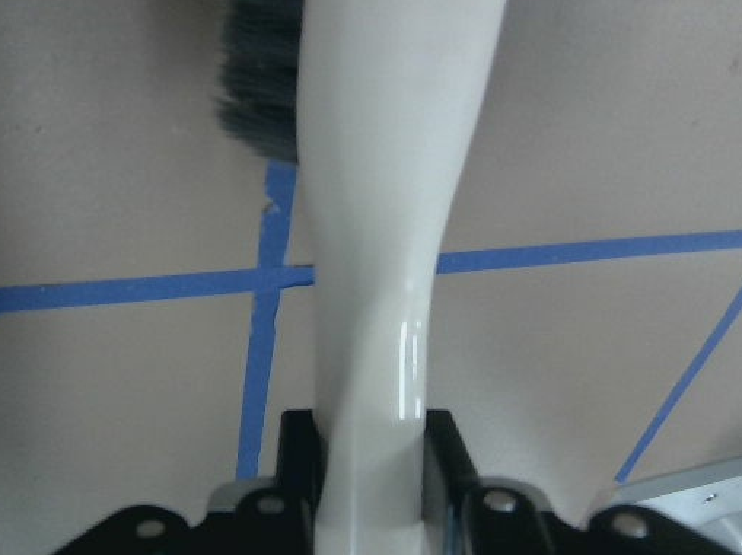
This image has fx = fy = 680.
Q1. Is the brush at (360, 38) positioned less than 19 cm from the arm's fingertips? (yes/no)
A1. Yes

